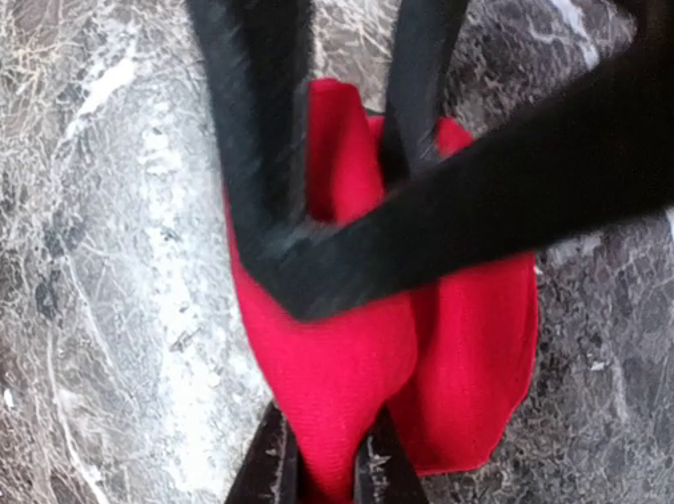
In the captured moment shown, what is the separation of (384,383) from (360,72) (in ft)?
0.234

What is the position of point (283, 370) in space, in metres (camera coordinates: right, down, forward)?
(-0.008, 0.019, 0.070)

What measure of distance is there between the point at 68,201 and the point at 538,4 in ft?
0.444

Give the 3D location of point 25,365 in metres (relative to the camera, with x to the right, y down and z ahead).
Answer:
(-0.083, 0.030, 0.100)

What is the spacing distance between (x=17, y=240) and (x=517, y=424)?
0.448 ft

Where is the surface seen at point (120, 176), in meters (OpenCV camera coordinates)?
(-0.053, -0.019, 0.103)

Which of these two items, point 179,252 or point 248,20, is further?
point 179,252

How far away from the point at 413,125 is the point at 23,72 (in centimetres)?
11.2

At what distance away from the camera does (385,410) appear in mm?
72

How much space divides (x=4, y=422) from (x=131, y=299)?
58 millimetres

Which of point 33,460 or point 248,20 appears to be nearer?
point 248,20

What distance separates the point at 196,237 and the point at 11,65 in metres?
0.085

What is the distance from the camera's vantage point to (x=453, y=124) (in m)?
0.092

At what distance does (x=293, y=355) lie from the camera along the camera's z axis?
0.228 ft

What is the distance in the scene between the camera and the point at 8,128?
104mm

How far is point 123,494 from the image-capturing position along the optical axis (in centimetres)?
9.8

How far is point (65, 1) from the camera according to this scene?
0.350 ft

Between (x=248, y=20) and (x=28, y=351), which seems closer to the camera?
(x=248, y=20)

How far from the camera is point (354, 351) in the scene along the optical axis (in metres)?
0.071

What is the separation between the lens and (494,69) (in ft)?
0.338

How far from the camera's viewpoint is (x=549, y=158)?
0.031 m
